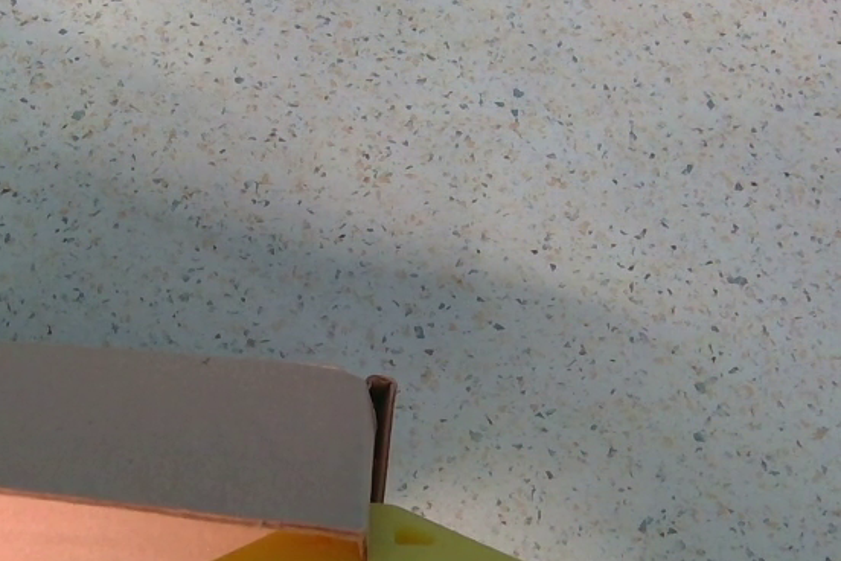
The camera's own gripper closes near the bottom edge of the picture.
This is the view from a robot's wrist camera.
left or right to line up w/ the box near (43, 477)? Left
